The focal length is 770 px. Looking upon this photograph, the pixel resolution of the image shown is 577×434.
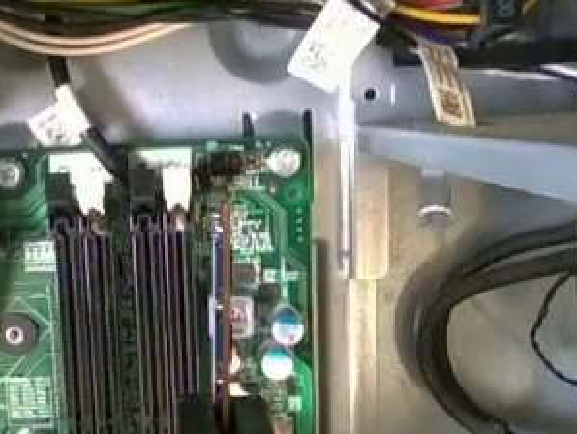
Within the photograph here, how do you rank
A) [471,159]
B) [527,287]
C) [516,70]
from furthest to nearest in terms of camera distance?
[527,287], [516,70], [471,159]

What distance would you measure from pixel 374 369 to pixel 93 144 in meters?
0.105

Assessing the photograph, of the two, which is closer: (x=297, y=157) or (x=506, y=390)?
(x=297, y=157)

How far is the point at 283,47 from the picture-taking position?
21.0 cm

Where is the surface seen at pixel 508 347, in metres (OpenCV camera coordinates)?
(0.063, 0.038, 0.236)

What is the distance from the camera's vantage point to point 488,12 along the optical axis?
0.585 ft

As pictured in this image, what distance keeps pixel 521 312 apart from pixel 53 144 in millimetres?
143

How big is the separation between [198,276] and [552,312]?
0.106 meters

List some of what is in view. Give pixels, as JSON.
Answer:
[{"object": "cables", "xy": [432, 341]}, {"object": "ram", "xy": [217, 316]}]

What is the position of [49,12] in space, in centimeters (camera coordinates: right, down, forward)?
(-5.9, -5.0, 18.1)

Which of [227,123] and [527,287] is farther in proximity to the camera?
[527,287]

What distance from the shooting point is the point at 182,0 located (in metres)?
0.193

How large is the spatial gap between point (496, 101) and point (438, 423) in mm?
95

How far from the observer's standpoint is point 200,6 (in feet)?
0.631

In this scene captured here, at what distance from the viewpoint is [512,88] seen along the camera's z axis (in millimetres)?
216

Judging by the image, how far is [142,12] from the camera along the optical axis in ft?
0.627

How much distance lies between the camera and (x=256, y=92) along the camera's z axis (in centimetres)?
20.9

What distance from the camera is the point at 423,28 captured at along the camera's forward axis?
0.583 feet
